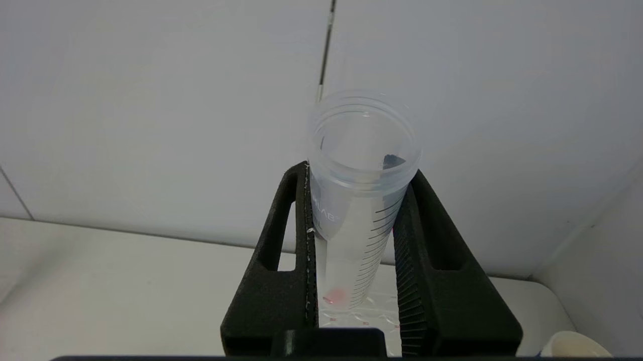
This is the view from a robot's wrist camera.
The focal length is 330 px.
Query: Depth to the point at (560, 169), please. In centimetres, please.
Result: approx. 40.5 centimetres
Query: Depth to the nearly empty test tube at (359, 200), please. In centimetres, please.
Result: approx. 7.4 centimetres
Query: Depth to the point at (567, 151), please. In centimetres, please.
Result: approx. 38.8 centimetres
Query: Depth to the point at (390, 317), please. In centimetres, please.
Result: approx. 42.9 centimetres
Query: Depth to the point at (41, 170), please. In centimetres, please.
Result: approx. 42.0 centimetres
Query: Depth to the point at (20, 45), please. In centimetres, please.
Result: approx. 31.7 centimetres
